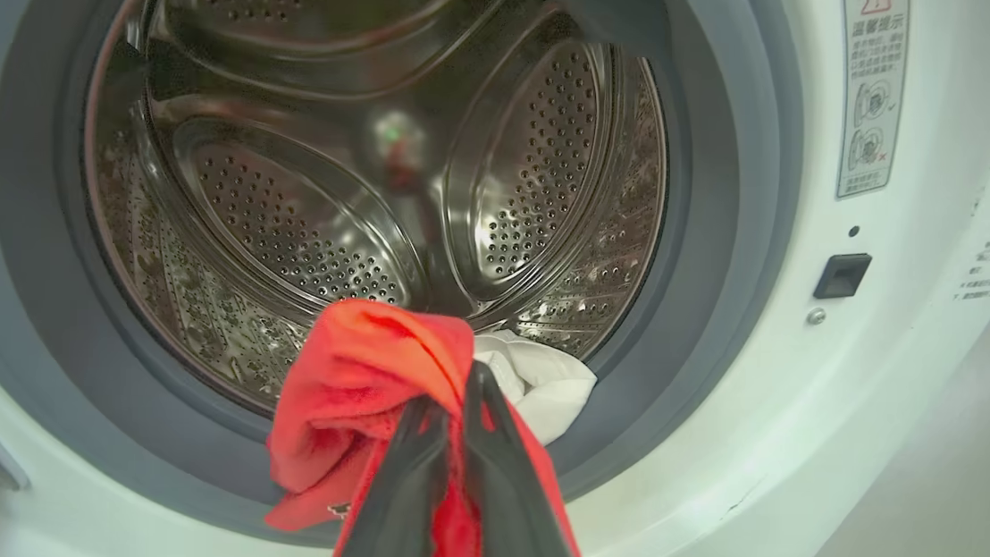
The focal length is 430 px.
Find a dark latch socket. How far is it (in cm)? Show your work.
Pixel: (843, 275)
Endpoints: (830, 298), (853, 254)
Apparent size = √((853 − 830)² + (298 − 254)²) = 50 px
Real size ≈ 2.2 cm
Depth = focal length × real size / apparent size = 430 × 2.2 / 50 = 18.9 cm
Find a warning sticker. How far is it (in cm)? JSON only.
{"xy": [872, 94], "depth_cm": 14.6}
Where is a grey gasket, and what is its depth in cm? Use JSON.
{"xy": [701, 253], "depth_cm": 18.8}
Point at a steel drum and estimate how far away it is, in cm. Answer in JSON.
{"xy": [301, 210], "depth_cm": 49.6}
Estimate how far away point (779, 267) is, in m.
0.18
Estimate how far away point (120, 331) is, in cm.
20.3
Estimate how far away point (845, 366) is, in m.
0.21
